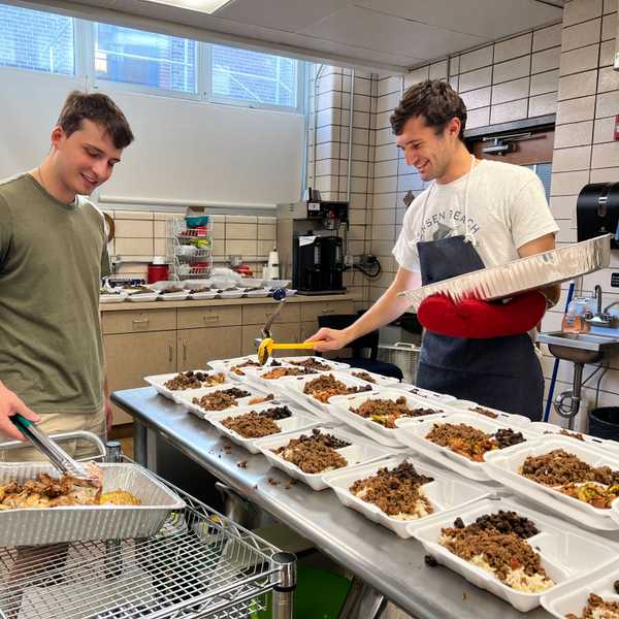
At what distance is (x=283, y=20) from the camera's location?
3.91 meters

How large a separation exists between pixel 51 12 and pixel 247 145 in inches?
72.7

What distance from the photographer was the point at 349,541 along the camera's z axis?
3.55 ft

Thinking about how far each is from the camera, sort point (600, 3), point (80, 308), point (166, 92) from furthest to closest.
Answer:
point (166, 92)
point (600, 3)
point (80, 308)

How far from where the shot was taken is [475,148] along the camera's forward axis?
457cm

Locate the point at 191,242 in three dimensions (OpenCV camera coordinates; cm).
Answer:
(-93, -52, 471)

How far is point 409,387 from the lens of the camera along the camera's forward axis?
1.94 meters

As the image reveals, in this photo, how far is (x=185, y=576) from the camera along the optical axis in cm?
99

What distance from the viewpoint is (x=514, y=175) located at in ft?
6.12

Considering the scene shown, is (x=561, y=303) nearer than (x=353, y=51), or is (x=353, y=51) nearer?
(x=561, y=303)

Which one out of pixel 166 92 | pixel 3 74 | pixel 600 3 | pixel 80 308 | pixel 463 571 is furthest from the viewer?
pixel 166 92

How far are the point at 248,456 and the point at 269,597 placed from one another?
13.3 inches

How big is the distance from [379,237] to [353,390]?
3.82m

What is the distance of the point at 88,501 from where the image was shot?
3.51 feet

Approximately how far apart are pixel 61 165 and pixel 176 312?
2.71 meters

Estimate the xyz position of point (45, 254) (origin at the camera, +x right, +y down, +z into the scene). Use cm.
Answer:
(-69, -15, 157)

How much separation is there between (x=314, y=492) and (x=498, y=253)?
1.00 meters

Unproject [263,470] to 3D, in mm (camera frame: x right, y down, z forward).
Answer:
(-108, 379, 1403)

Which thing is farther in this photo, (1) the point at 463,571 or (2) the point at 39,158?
(2) the point at 39,158

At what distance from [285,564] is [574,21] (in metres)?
3.62

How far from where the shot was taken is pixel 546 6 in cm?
359

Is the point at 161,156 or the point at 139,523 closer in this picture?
the point at 139,523

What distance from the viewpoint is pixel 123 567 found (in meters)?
1.02
